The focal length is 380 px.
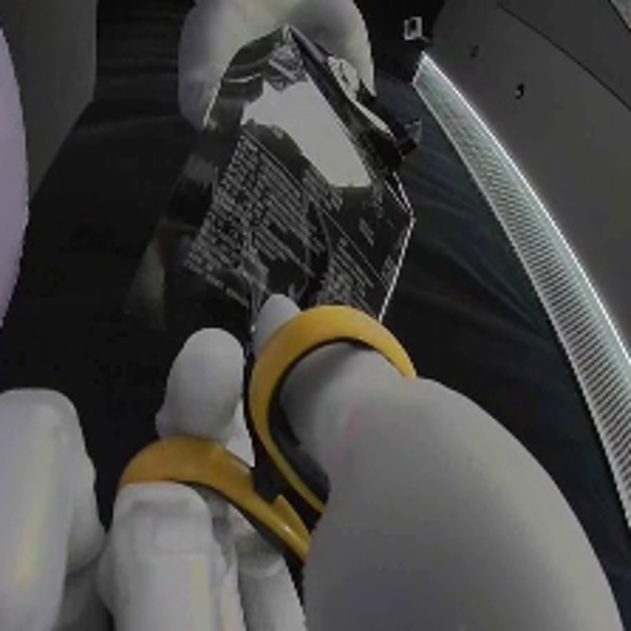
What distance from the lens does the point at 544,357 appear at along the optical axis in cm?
127.7

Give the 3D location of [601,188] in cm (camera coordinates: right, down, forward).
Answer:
(112.1, -48.1, 129.1)

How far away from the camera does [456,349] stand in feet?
3.58

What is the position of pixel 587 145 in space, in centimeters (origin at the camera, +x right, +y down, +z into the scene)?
(111.7, -64.6, 136.7)

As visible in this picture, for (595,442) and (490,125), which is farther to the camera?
(490,125)

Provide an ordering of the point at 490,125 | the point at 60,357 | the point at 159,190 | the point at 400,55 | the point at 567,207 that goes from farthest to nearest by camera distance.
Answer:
the point at 400,55
the point at 490,125
the point at 567,207
the point at 159,190
the point at 60,357

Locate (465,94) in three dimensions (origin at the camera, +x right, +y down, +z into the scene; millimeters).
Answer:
(871, -1102, 2132)

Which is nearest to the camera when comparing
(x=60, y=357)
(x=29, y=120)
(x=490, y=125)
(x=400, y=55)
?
(x=29, y=120)

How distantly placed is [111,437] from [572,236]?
1.68 meters

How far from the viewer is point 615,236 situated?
1.22 m

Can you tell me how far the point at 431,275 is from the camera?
1.25 metres

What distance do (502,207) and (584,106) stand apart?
559 millimetres

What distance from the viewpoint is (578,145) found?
1407 millimetres

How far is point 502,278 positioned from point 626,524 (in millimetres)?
887

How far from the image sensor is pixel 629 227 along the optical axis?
1162mm

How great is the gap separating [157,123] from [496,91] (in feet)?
5.63

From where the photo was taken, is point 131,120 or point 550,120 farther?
point 550,120

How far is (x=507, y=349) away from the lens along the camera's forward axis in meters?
1.20

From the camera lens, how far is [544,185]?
5.105 feet

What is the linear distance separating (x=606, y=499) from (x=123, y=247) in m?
1.55

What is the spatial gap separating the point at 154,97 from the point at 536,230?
1.60 m

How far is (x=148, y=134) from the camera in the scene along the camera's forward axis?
44.36 inches

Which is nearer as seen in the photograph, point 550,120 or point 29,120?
point 29,120
